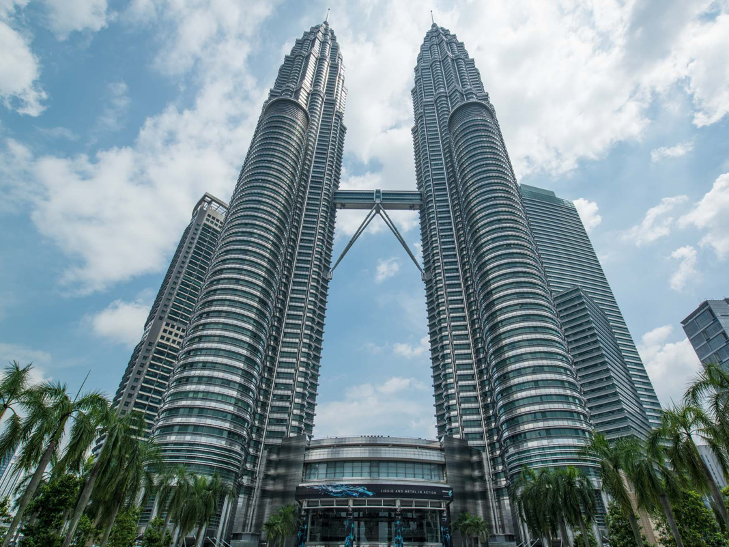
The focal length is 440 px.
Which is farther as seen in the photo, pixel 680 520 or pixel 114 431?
pixel 680 520

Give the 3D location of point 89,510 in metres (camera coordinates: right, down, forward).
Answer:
(-27.69, 23.90, 45.53)

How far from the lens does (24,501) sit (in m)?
28.9

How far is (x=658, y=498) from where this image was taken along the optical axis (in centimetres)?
3580

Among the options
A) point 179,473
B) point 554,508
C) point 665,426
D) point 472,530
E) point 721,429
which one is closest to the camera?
point 721,429

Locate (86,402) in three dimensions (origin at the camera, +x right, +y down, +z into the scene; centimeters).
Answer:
(-2035, 943, 3306)

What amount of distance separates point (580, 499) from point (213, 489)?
4375 centimetres

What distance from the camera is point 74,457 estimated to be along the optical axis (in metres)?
32.1

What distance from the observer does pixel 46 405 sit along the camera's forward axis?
31370mm

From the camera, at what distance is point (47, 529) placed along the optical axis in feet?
122

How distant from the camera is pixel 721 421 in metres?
27.7

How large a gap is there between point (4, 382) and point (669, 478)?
4991 centimetres

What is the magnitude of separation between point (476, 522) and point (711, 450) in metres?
48.1

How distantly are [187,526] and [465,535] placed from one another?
4528 cm

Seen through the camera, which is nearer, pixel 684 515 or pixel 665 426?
pixel 665 426

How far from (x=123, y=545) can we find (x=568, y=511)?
4595cm

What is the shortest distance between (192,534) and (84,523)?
43.9 meters

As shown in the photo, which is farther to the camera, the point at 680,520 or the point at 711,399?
the point at 680,520

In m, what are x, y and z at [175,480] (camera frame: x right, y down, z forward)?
(-32.24, 35.41, 76.68)

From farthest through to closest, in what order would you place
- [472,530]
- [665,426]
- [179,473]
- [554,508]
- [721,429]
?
[472,530] → [179,473] → [554,508] → [665,426] → [721,429]

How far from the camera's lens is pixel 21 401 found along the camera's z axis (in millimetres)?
29550

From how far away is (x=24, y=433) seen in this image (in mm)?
29546

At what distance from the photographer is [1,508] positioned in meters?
35.5
